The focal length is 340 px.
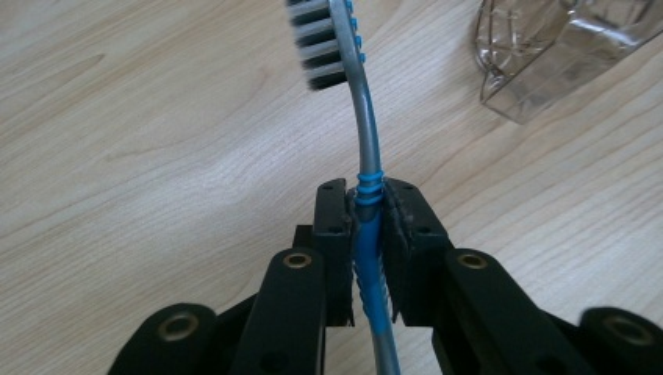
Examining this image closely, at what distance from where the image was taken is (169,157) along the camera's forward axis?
7.07 inches

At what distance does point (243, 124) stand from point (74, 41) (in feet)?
0.369

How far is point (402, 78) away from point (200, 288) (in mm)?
153

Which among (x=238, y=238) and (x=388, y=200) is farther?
(x=238, y=238)

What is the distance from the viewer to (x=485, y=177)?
0.580ft

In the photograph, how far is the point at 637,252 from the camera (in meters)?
0.169

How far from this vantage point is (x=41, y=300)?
0.165 m

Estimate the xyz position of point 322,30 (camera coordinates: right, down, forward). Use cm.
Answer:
(-0.2, -3.9, 8.4)

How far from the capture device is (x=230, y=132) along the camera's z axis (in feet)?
0.598

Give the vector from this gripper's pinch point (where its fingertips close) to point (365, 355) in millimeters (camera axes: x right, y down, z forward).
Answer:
(6, 72, 46)

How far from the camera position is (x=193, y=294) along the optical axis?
0.165m

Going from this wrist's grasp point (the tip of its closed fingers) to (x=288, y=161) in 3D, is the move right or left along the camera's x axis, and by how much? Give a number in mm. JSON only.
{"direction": "left", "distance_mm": 32}

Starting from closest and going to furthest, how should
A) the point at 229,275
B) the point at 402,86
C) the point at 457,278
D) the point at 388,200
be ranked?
the point at 457,278
the point at 388,200
the point at 229,275
the point at 402,86

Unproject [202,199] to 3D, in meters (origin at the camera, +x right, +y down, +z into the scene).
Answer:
(-0.067, 0.006, 0.175)

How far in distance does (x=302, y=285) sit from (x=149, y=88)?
17.2cm

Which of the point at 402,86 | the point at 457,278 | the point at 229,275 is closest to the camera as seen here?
the point at 457,278

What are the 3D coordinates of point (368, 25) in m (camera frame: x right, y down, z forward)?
(0.021, -0.094, 0.195)

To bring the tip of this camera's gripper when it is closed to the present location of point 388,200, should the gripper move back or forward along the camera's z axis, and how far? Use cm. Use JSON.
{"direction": "back", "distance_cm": 1.8}

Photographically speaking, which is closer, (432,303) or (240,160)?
(432,303)

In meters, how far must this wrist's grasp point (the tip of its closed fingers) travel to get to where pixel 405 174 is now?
0.072

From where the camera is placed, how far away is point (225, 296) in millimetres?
165

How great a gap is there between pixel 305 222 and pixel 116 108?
0.122 meters

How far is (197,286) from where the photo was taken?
166mm

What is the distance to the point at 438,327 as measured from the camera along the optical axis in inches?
3.03

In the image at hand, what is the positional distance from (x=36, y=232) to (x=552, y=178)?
0.267 metres

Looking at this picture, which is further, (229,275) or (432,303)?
(229,275)

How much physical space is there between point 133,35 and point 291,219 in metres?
0.142
